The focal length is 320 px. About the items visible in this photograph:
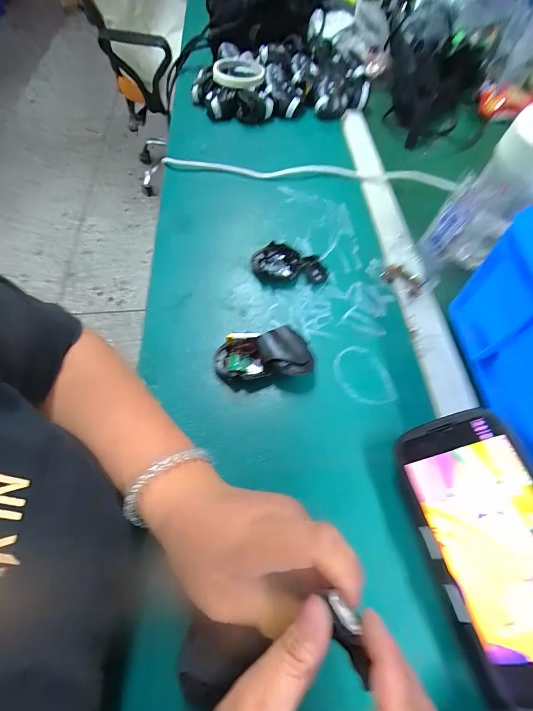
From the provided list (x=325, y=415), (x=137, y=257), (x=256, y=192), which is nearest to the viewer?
(x=325, y=415)

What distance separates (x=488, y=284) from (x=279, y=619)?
1.098 ft

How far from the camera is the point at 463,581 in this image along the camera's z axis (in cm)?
22.1

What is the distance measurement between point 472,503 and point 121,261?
156.0 cm

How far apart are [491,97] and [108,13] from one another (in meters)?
1.081

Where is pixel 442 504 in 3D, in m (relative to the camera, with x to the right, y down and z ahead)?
(0.134, 0.113, 0.240)

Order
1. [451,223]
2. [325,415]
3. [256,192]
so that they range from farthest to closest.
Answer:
[256,192] → [451,223] → [325,415]

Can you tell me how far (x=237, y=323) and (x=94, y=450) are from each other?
194 millimetres

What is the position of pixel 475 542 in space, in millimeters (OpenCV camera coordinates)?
(148, 132, 224)

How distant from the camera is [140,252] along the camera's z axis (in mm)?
1470

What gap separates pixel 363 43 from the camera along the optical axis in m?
0.680

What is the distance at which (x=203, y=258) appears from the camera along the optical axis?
416mm

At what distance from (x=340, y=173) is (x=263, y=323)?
293 mm

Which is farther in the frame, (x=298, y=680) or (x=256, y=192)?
(x=256, y=192)

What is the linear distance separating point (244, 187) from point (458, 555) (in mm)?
504

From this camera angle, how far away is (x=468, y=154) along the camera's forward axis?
0.567 m

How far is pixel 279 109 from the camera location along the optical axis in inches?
22.44

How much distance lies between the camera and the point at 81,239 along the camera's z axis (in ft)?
4.823

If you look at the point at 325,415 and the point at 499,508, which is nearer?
the point at 499,508

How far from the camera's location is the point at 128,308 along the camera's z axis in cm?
129.7

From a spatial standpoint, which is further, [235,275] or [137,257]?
[137,257]

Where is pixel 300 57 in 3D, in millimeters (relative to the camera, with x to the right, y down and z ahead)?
(68, -585, 621)

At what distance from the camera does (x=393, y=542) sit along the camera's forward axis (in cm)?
25.6
